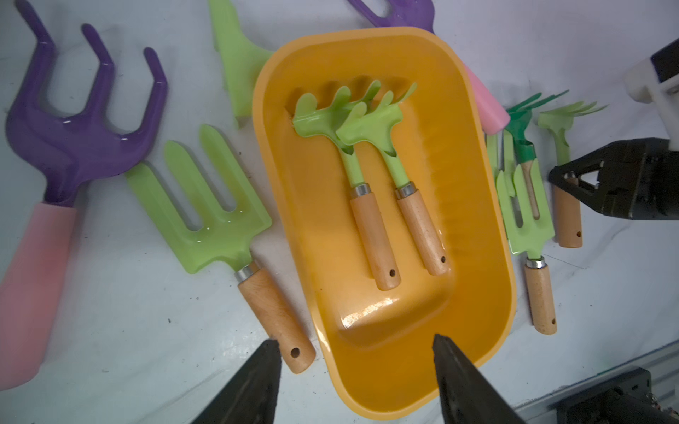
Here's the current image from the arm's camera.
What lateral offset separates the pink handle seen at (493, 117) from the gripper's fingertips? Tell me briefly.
Close to 0.148 m right.
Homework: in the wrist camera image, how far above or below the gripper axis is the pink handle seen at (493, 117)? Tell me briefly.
Should be 0.060 m up.
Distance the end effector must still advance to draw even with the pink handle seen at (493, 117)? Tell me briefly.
0.193 m in the pointing direction.
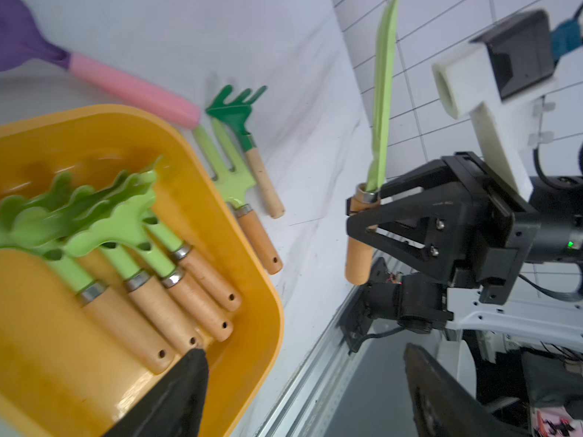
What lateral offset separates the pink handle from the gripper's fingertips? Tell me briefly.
Close to 0.142 m left.
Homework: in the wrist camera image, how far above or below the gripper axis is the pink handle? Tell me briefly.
Should be 0.081 m up.
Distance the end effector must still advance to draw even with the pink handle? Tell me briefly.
0.183 m in the pointing direction.
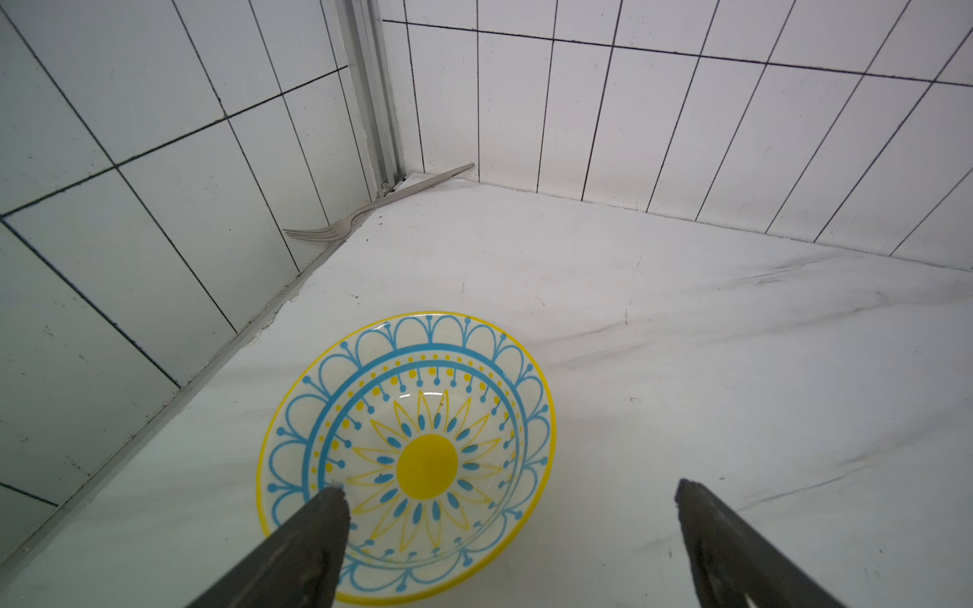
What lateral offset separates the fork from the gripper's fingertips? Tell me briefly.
Close to 0.166 m left.
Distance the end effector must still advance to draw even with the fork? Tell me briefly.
0.280 m in the pointing direction.
